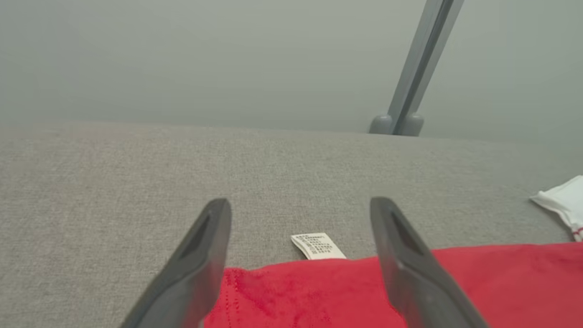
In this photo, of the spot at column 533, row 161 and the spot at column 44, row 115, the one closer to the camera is the spot at column 533, row 161.
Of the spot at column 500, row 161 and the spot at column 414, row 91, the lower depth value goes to the spot at column 500, row 161.
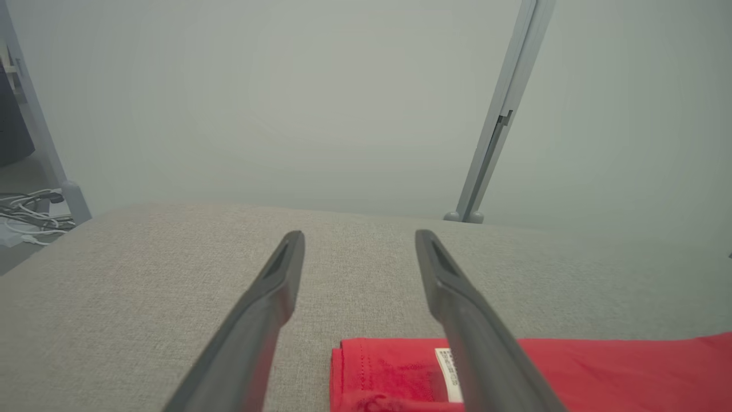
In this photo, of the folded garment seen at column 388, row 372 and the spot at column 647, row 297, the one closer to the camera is the folded garment seen at column 388, row 372.
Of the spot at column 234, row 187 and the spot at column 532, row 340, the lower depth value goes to the spot at column 532, row 340.
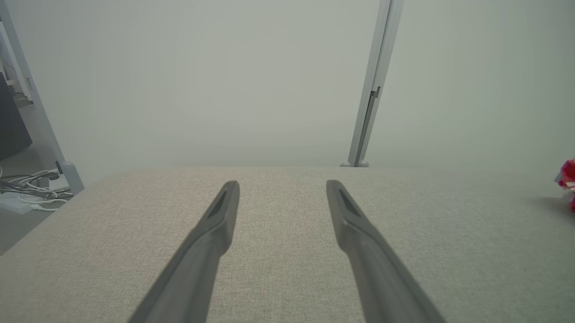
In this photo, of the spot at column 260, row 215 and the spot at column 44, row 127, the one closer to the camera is the spot at column 260, row 215.
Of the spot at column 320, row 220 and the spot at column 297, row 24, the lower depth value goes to the spot at column 320, row 220.
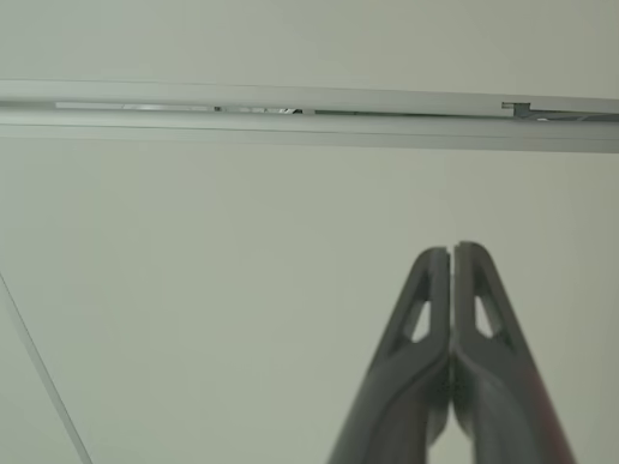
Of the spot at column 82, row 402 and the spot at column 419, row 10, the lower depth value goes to the spot at column 419, row 10.
